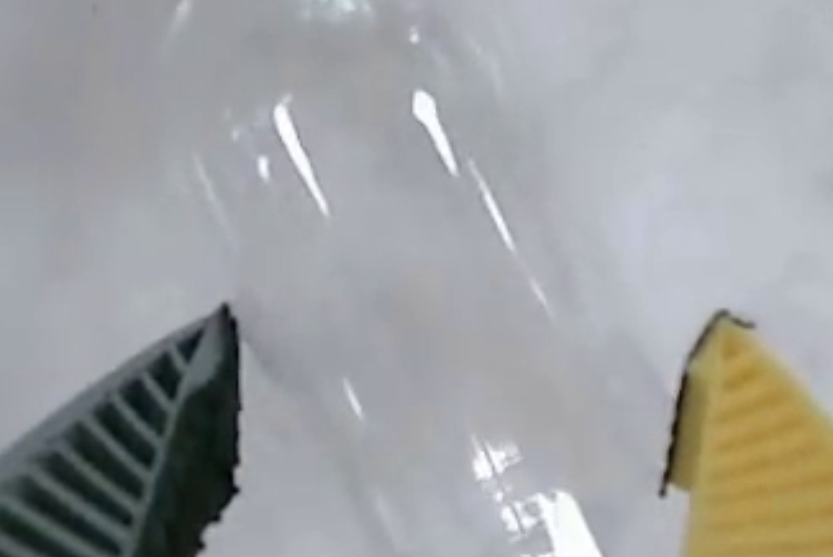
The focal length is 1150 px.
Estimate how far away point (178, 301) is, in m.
0.147
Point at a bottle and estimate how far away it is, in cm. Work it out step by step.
Pixel: (347, 127)
Edge pixels: (263, 363), (551, 222)
Span in the image = sqrt((551 - 263)^2 + (363 - 222)^2) = 321 px
True span: about 4.1 cm
Distance from the camera = focal length * true span / span in the image = 1150 * 4.1 / 321 = 14.7 cm
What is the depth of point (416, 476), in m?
0.152
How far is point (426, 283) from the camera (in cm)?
14.8
